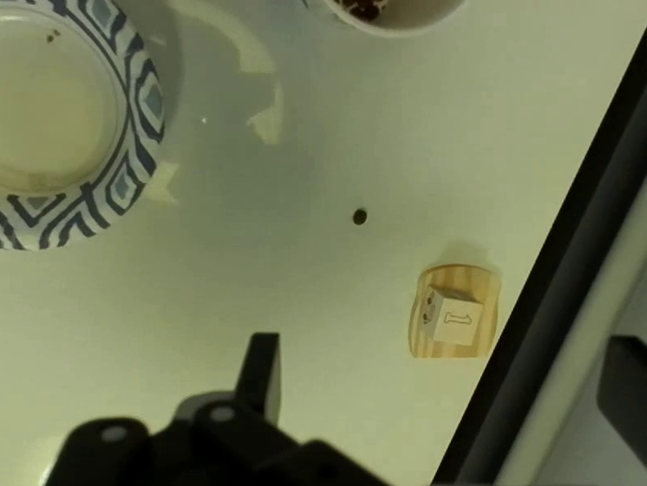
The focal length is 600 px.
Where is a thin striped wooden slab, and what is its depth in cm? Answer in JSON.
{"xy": [474, 281], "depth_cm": 43.1}
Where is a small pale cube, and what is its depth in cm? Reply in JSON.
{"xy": [452, 312], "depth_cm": 39.9}
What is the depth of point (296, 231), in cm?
40.0
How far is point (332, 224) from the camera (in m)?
0.40
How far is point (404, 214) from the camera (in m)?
0.41
